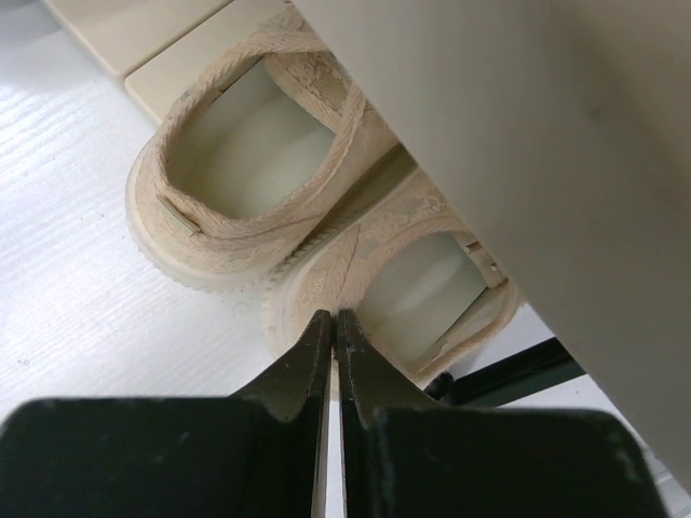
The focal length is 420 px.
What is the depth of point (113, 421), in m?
0.032
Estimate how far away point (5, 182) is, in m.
0.212
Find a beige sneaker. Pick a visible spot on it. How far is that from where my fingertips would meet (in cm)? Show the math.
Where the fingertips would meet: pixel (334, 320), depth ≈ 14.9 cm
Beige sneaker: pixel (260, 148), depth ≈ 18.3 cm
Ahead = object depth - fingertip depth = 18.3 - 14.9 = 3.4 cm
Right of the fingertips ≈ -3.3 cm
Down from the fingertips ≈ -7.0 cm
Distance = √(ahead² + right² + down²) = √(3.4² + (-3.3)² + (-7.0)²) = 8.5 cm
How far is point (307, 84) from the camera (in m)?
0.168
